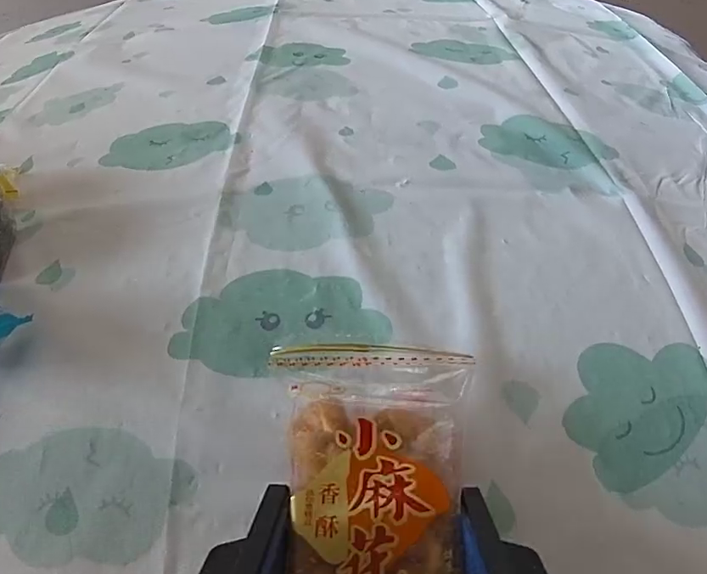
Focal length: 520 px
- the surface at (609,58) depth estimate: 13.6 in
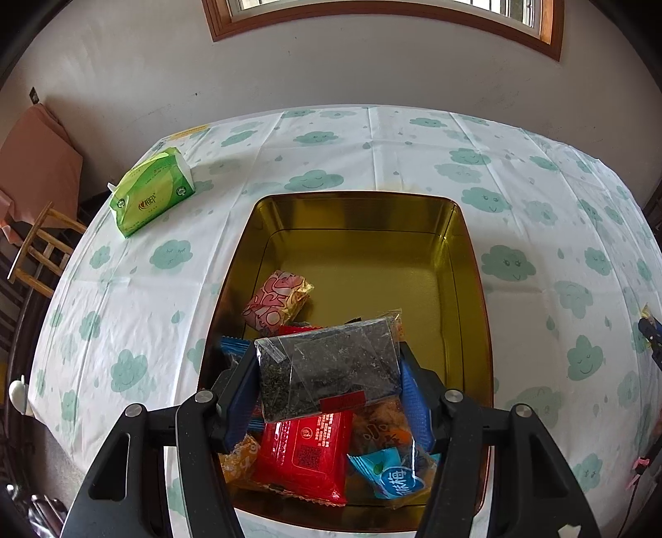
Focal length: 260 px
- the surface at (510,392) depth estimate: 5.9 in
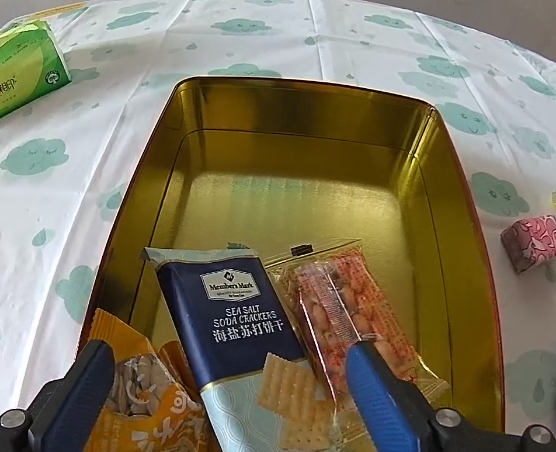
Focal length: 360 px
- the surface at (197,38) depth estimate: 13.9 in
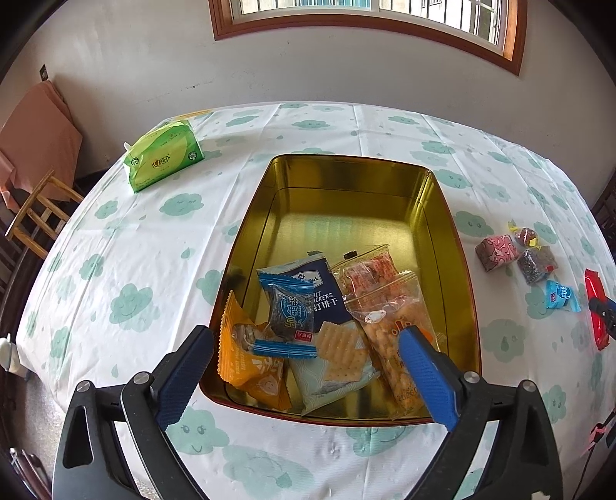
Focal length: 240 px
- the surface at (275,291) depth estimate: 6.2 in
